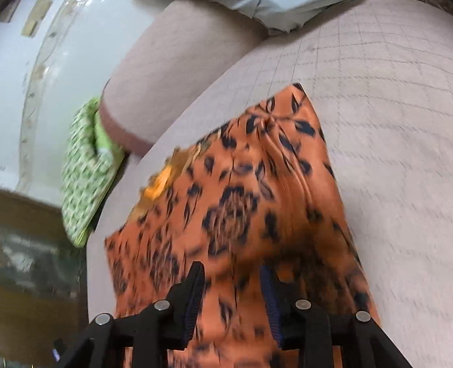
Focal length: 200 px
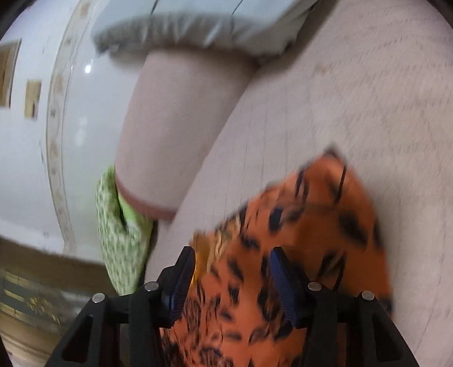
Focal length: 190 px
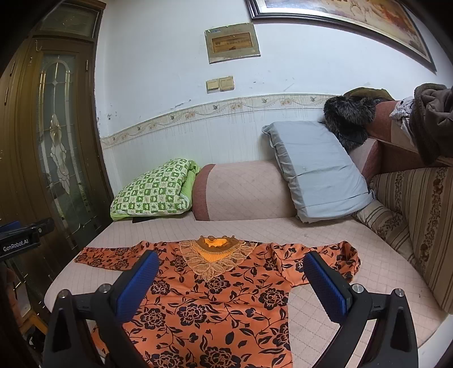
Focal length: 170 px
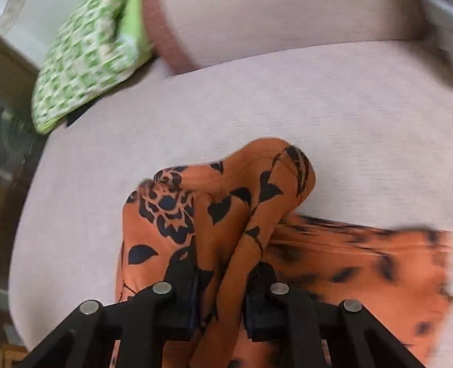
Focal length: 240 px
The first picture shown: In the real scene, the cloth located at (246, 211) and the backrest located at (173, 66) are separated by 394 millimetres, point to point.
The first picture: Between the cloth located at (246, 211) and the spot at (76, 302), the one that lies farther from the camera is the spot at (76, 302).
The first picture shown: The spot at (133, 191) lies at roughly 490 millimetres from the camera.
